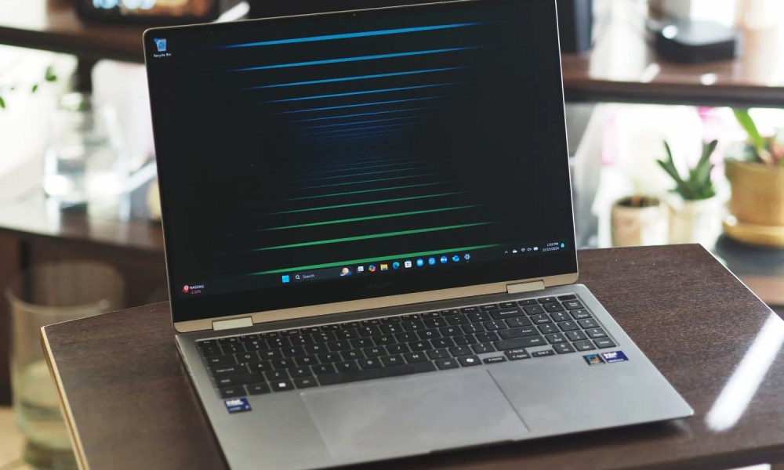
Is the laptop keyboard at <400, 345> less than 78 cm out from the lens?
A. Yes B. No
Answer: B. No
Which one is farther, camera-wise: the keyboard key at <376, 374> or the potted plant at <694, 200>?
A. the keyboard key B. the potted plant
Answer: B. the potted plant
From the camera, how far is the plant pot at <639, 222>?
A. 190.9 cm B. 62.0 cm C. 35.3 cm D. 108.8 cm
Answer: A. 190.9 cm
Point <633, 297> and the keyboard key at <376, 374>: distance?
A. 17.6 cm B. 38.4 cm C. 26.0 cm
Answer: C. 26.0 cm
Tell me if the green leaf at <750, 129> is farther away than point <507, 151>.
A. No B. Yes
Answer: B. Yes
